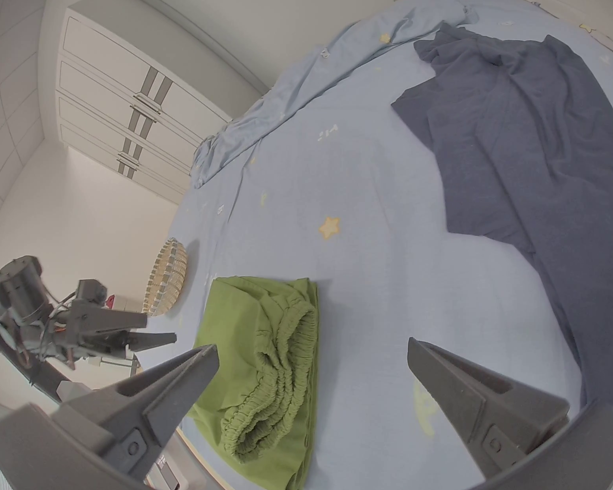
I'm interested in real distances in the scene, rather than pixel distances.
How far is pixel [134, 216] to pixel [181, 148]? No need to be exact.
60 in
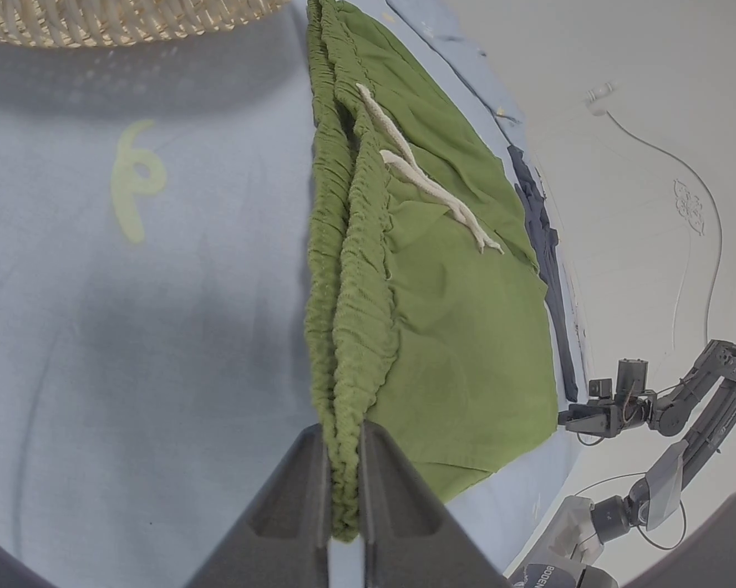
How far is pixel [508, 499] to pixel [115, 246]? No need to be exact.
15 in
